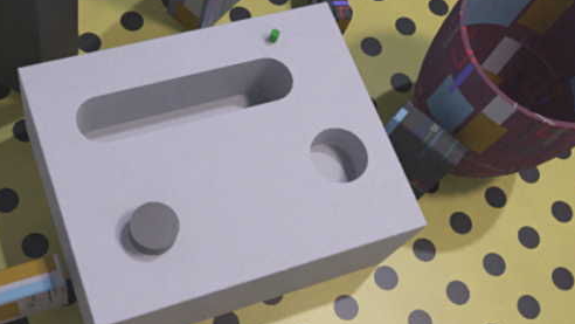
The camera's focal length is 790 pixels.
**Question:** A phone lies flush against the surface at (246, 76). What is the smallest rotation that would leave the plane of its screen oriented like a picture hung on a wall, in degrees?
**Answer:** Around 0°.

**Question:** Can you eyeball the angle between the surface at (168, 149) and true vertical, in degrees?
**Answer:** Around 90°.

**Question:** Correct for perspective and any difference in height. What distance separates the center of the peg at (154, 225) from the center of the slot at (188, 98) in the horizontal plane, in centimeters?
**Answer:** Around 7.0 centimetres.

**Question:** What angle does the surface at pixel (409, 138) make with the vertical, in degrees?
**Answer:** Around 1°.

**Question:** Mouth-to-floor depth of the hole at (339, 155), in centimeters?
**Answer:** Around 1.9 centimetres.

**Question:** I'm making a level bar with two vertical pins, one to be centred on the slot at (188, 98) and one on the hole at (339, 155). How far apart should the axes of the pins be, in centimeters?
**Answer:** Around 7.8 centimetres.

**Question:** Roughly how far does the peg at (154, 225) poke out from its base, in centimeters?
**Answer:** Around 1.0 centimetres.

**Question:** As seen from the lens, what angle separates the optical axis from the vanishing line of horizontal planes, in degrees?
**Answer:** Around 62°.

